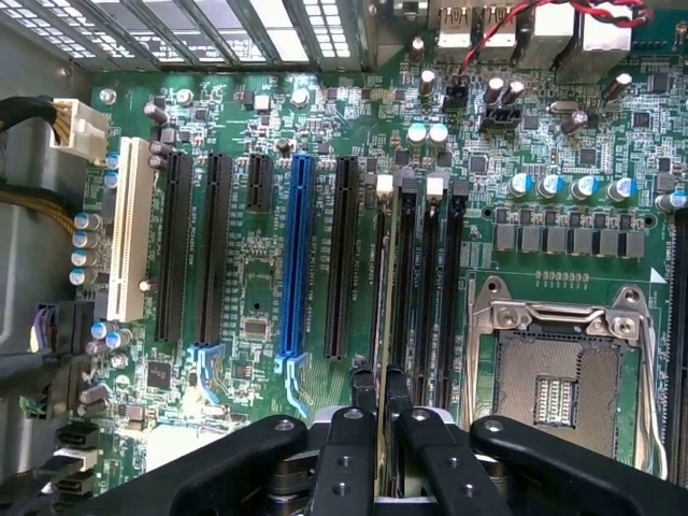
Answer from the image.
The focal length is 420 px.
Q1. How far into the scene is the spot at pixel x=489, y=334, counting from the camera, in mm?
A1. 183 millimetres

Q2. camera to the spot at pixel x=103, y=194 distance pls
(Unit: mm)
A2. 208 millimetres

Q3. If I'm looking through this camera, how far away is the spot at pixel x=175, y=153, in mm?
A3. 196 millimetres

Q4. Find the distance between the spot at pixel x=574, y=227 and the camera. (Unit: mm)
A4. 180 millimetres

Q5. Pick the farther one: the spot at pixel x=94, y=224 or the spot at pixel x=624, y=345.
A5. The spot at pixel x=94, y=224

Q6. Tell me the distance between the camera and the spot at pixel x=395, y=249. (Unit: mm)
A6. 188 millimetres

